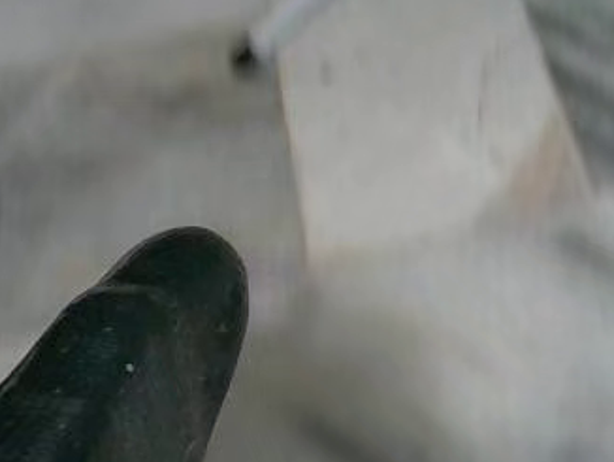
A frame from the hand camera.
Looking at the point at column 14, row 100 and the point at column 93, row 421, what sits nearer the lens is the point at column 93, row 421.
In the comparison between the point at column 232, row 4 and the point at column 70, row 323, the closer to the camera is the point at column 70, row 323.
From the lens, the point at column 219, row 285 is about 93 mm away.
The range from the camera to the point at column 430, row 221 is 759 mm.
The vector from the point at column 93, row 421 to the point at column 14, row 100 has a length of 881 mm.
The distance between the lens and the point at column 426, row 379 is 700 mm.
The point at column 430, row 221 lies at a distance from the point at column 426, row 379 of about 158 mm.
